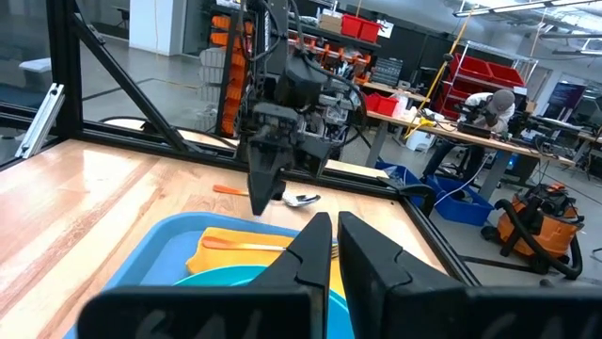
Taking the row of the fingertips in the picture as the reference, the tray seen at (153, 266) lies below it.
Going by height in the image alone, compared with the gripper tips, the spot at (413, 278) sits lower.
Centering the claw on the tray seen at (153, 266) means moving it 192 millimetres to the left and 182 millimetres down.
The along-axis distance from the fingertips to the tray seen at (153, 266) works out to 208 millimetres.
